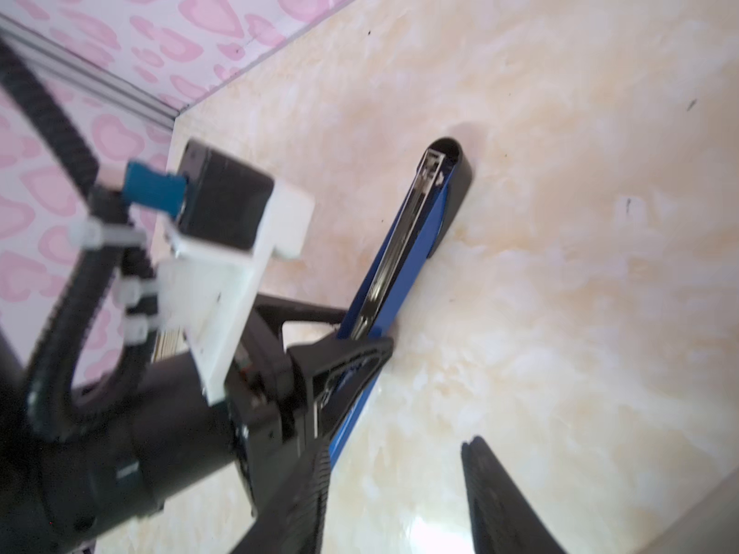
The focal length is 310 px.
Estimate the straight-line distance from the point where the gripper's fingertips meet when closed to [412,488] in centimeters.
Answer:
12.2

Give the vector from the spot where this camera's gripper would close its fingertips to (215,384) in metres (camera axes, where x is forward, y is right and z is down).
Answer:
(0.039, -0.070, -0.009)

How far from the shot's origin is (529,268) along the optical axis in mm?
165

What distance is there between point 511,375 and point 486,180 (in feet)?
0.36

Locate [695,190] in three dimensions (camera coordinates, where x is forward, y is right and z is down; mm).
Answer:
(125, 144, -36)

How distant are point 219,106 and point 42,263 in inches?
14.35

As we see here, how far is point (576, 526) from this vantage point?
0.14m

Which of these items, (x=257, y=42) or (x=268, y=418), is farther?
(x=257, y=42)

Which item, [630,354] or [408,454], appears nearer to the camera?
[630,354]

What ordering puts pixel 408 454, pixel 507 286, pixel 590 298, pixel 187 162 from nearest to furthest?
pixel 187 162, pixel 590 298, pixel 507 286, pixel 408 454

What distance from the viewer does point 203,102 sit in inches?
19.86

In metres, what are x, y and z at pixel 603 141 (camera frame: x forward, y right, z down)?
(0.151, 0.121, -0.066)

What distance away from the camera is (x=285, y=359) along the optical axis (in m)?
0.14

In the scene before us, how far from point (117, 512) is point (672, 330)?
23.1 centimetres

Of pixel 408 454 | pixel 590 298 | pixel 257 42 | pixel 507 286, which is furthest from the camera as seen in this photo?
pixel 257 42

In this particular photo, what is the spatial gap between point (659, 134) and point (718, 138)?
21 millimetres

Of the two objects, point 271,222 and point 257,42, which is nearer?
point 271,222

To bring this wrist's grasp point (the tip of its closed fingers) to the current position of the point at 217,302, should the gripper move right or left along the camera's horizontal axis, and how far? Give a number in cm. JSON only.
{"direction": "left", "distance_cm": 6.8}

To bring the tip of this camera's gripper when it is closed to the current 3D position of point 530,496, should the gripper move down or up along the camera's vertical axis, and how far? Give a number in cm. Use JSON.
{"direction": "down", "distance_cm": 5.3}

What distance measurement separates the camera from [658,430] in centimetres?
12.2

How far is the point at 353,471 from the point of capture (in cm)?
22.1

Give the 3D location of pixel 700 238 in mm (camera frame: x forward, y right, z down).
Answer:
(122, 143, -16)

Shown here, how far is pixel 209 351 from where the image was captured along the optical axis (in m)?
0.13

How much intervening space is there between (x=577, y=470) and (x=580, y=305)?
0.240ft

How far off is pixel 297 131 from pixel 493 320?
0.27m

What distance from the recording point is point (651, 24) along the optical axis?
0.474 feet

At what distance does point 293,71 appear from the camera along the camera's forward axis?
352 millimetres
